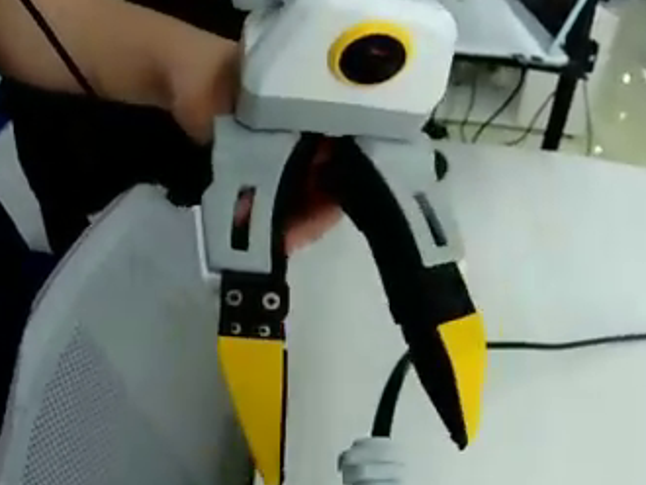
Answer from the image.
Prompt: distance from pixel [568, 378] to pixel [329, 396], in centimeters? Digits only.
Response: 21.1

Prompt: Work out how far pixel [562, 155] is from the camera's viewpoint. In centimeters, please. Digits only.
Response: 52.8

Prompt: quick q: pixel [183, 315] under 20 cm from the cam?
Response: no

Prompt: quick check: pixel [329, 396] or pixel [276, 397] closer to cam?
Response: pixel [276, 397]

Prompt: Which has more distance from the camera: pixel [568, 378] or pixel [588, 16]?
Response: pixel [588, 16]

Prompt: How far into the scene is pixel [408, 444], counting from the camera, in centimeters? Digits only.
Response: 28.3

